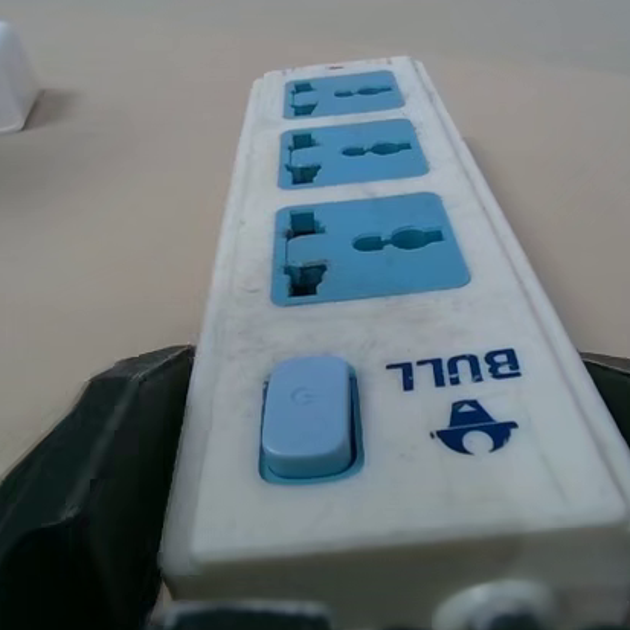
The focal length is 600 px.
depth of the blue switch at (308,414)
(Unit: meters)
Approximately 0.070m
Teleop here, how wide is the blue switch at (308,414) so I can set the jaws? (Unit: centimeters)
Approximately 1.1cm
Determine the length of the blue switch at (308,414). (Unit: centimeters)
Approximately 1.5cm
